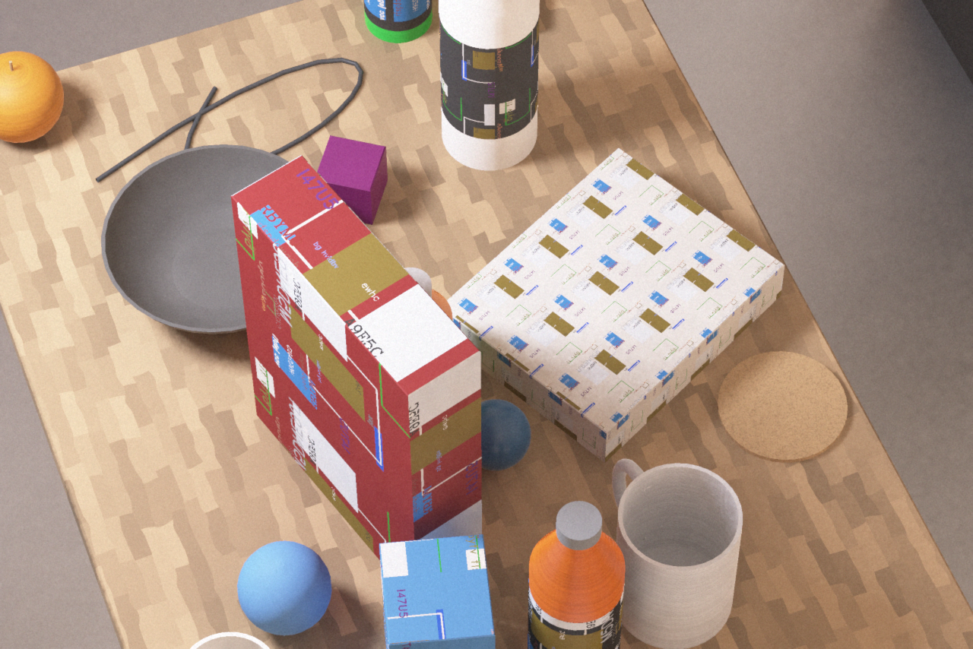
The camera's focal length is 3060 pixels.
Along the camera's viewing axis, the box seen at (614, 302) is 2.29 meters out.
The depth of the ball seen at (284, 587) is 2.13 meters.
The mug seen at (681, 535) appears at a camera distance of 2.20 meters.
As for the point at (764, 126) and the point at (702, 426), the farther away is the point at (764, 126).
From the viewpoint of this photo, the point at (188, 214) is 2.38 meters away.
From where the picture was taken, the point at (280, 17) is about 2.51 meters away.
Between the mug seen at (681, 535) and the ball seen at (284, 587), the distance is 0.29 meters.
